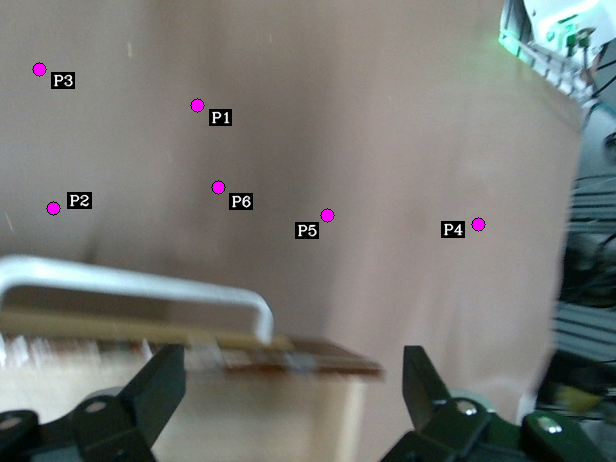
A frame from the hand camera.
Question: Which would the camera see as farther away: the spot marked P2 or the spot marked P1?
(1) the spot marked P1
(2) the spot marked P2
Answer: 1

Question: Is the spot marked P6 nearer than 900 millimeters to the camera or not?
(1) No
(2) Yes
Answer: 2

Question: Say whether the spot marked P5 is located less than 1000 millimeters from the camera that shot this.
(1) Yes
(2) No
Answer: 1

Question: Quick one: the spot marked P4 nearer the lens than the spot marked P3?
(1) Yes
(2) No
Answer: 2

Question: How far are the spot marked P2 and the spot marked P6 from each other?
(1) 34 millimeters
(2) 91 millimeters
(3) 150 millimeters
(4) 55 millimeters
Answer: 3

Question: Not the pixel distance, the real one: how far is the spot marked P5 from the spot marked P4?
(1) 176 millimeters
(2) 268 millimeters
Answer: 2

